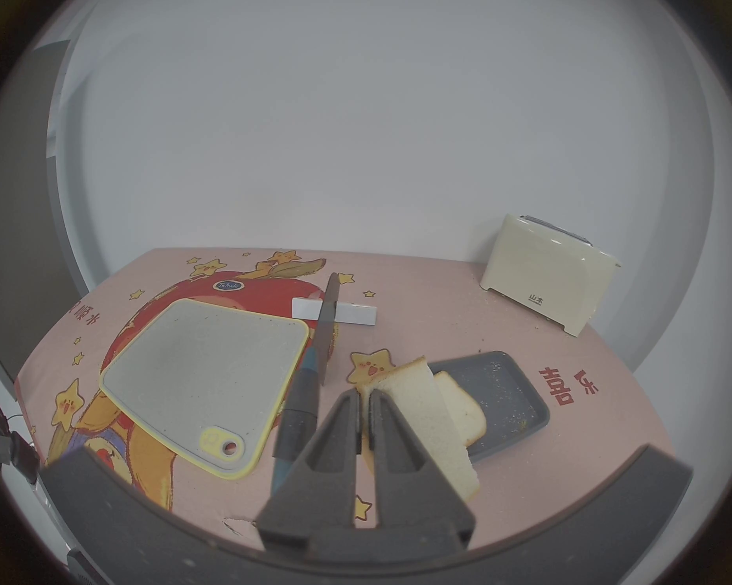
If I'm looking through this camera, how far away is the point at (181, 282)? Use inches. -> Looks like 12.9 inches.
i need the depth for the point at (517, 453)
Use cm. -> About 13.4 centimeters from the camera.
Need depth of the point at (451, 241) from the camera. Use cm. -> Looks like 47.3 centimeters.
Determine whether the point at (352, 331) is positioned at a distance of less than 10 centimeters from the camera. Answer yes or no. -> no
